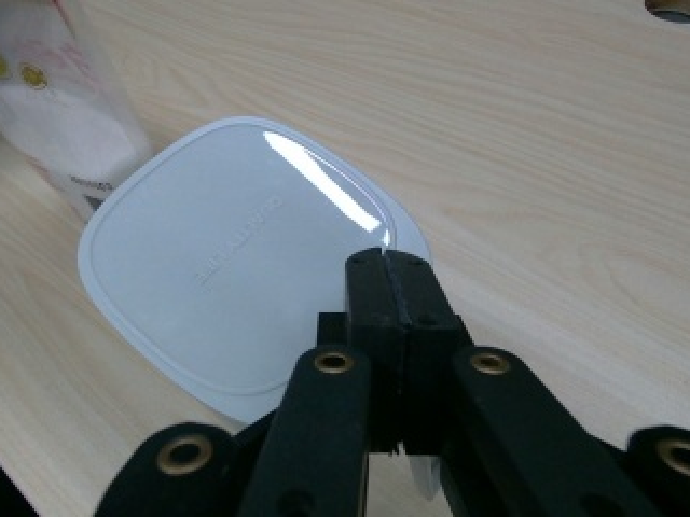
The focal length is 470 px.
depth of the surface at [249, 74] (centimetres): 37
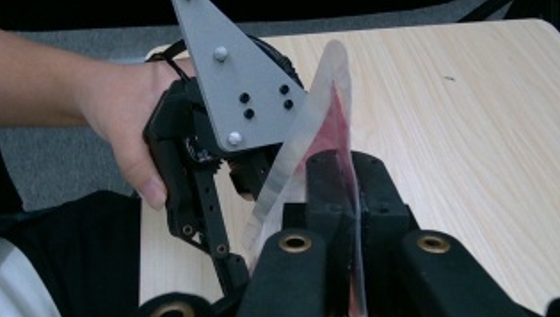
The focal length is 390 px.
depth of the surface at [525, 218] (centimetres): 37
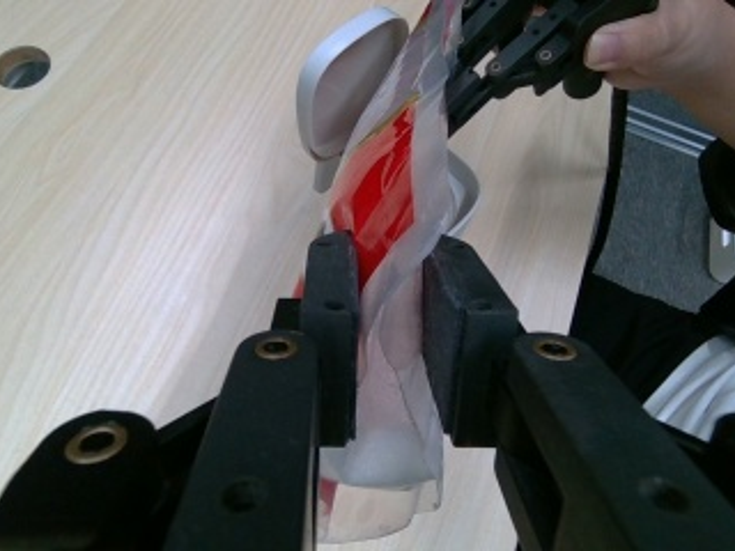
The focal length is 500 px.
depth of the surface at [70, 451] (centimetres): 6
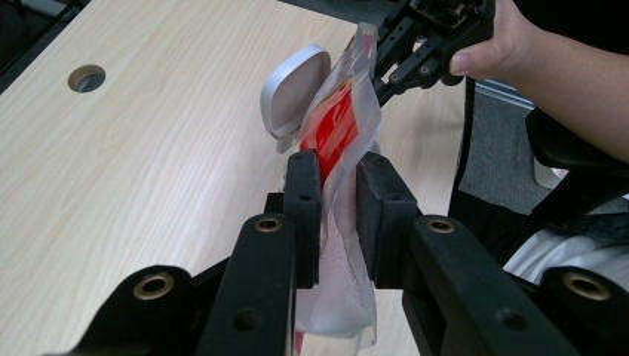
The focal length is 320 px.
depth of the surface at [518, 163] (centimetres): 113
